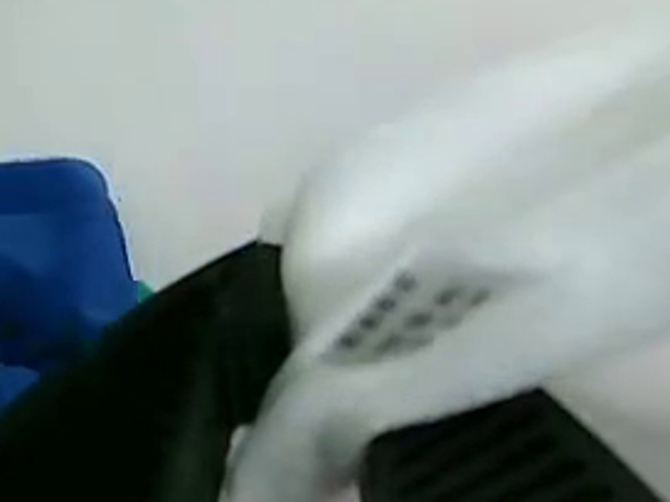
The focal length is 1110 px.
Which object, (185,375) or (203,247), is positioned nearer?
(185,375)

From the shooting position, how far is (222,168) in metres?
0.416

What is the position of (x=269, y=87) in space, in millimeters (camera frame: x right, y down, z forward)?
(-25, -62, 418)

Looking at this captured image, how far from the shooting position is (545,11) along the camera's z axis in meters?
0.386

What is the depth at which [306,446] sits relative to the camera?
0.121 meters

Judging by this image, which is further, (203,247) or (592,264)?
(203,247)

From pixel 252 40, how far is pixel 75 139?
0.271 feet

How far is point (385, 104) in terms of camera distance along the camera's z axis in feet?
1.308

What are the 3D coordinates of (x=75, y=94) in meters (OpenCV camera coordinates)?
(-0.106, -0.064, 0.451)

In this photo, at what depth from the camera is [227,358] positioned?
120 mm

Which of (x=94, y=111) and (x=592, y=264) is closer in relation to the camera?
(x=592, y=264)

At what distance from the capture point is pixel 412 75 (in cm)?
39.8

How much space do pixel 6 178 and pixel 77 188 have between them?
0.111ft

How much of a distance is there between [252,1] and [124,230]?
10.2 centimetres

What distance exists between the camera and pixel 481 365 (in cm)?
11.5

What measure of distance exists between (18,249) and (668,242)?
0.325 meters

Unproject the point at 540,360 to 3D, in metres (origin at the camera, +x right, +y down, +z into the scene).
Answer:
(0.021, 0.011, 0.117)

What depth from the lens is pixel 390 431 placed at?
113 millimetres

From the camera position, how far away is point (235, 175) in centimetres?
41.3

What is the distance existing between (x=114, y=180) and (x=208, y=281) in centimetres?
31.4
